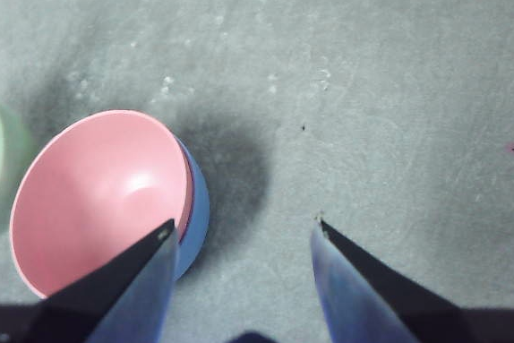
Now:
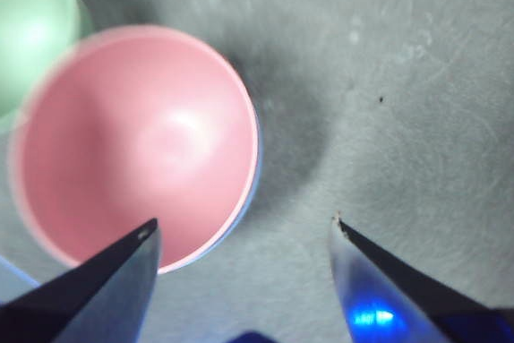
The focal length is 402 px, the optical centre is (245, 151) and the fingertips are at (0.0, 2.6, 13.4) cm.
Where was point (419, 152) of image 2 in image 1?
[342, 159]
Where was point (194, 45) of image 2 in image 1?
[136, 117]
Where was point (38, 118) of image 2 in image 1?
[24, 201]
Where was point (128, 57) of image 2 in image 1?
[90, 137]
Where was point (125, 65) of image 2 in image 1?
[90, 145]
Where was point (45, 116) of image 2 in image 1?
[30, 199]
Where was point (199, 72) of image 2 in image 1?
[143, 137]
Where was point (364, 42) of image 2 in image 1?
[280, 91]
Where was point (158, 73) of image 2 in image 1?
[118, 148]
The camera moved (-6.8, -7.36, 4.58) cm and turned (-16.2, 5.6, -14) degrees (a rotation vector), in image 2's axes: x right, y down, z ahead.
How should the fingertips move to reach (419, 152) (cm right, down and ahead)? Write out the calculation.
Match in image 1: (342, 159)
Lens distortion: small
Corrected for the turn = (342, 159) rotated by (16.2, -5.6, 14) degrees = (313, 64)
Shift in x = 313 - 419 = -106 px
Pixels from centre = 313 - 245 = 68 px
Depth = (focal length * move right - pixels from centre * move ahead) / shift = (402 * (-6.8) - 68 * 4.58) / (-106) = (-2733.6 - 311.44) / (-106) = -3045.04 / (-106) = 28.7 cm
Right of the camera = (x - centre x) * depth / focal length = (419 - 245) * 28.7 / 402 = 12.4 cm
Down from the camera = (y - centre y) * depth / focal length = (152 - 151) * 28.7 / 402 = 0.1 cm
From the fingertips = (right, down, depth) - fingertips = (12.4, 0.1, 28.7) - (0.0, 2.6, 13.4) = (12.4, -2.5, 15.3) cm
Between the fingers? no
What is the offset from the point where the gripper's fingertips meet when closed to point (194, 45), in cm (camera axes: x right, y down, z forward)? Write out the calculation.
Match in image 1: (136, 117)
Lens distortion: small
Corrected for the turn = (136, 117) rotated by (16.2, -5.6, 14) degrees = (110, -40)
Shift in y = -40 - 45 = -85 px
Pixels from centre = -40 - 151 = -191 px
Depth = (focal length * move down - pixels from centre * move ahead) / shift = (402 * (-7.36) - (-191) * 4.58) / (-85) = (-2958.72 - (-874.78)) / (-85) = -2083.94 / (-85) = 24.5 cm
Right of the camera = (x - centre x) * depth / focal length = (194 - 245) * 24.5 / 402 = -3.1 cm
Down from the camera = (y - centre y) * depth / focal length = (45 - 151) * 24.5 / 402 = -6.5 cm
From the fingertips = (right, down, depth) - fingertips = (-3.1, -6.5, 24.5) - (0.0, 2.6, 13.4) = (-3.1, -9.1, 11.1) cm
Between the fingers? no
